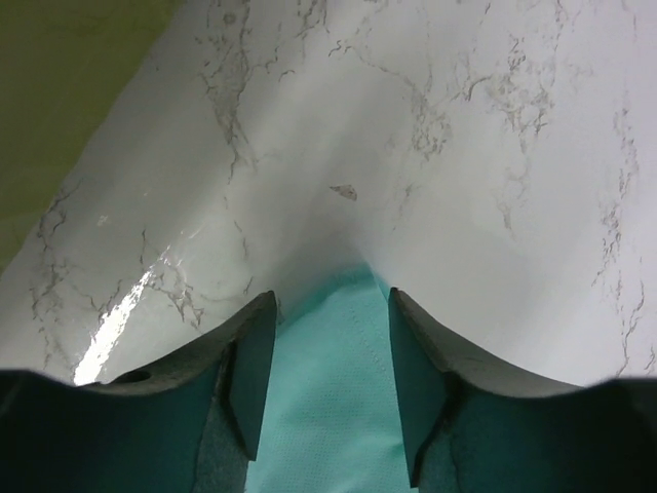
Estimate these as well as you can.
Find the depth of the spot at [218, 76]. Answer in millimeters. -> 151 millimeters, roughly.
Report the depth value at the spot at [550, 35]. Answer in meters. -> The depth is 0.170 meters.
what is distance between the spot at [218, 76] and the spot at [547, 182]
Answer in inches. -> Roughly 5.8 inches in a straight line.
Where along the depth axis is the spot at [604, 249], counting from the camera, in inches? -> 7.6 inches from the camera.
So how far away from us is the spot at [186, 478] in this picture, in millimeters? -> Estimated at 66 millimeters.
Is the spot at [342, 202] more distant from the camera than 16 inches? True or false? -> false
